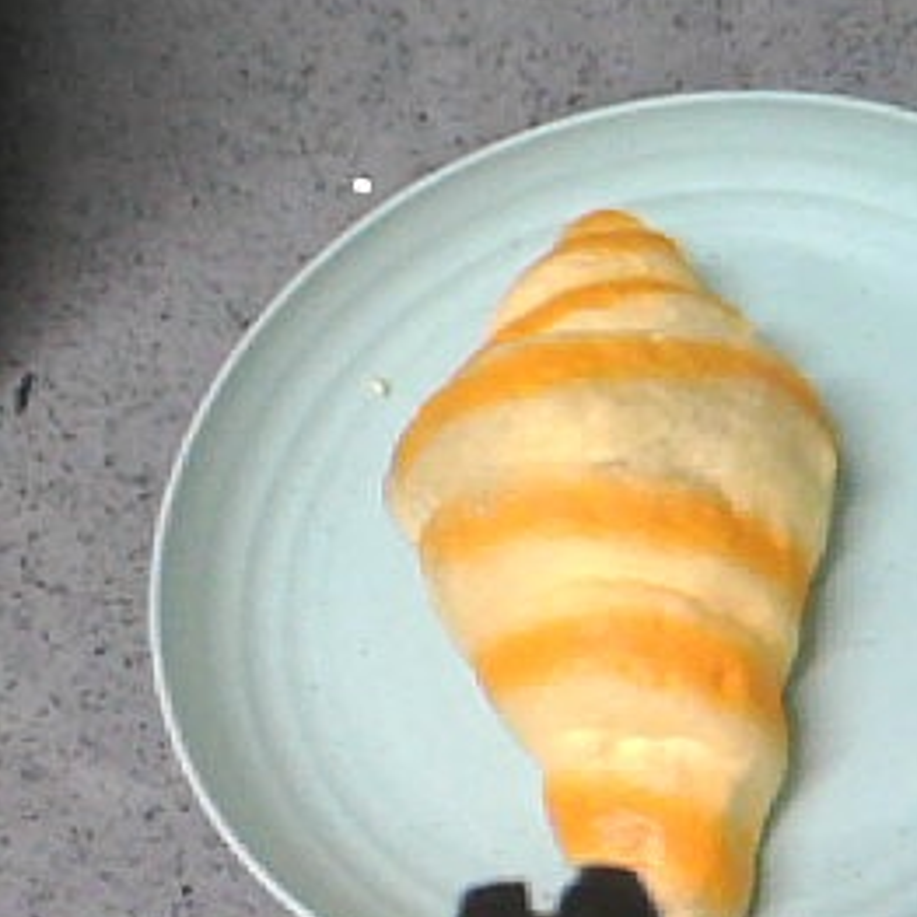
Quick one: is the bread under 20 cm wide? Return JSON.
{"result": true}
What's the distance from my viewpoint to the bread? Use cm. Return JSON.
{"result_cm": 29.5}
